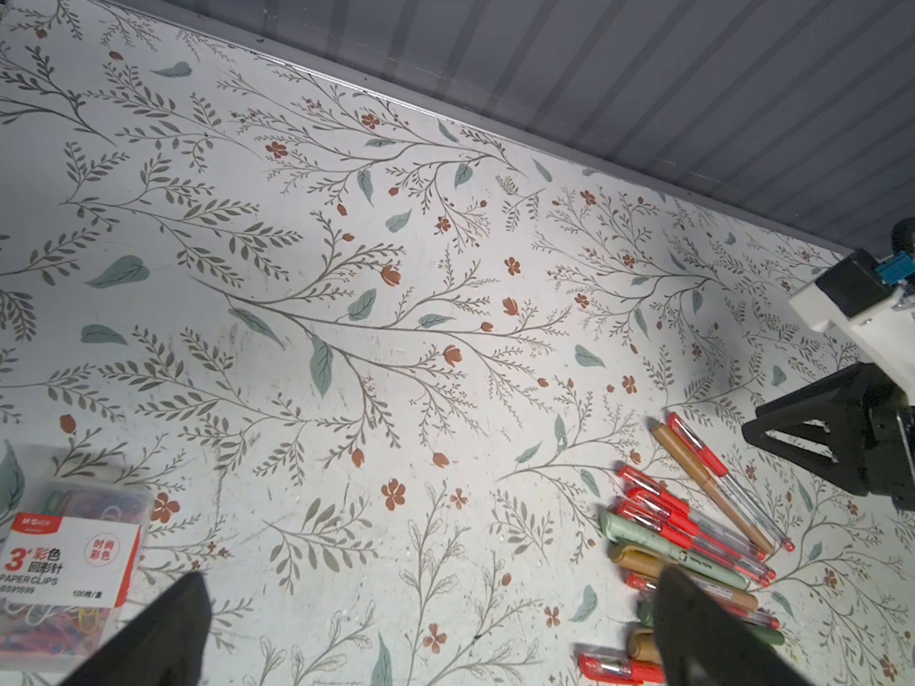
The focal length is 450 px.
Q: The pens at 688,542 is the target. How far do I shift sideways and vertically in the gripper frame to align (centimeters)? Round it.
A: The gripper should go 20 centimeters right and 20 centimeters down.
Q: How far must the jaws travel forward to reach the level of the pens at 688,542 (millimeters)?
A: The pens at 688,542 is 178 millimeters ahead.
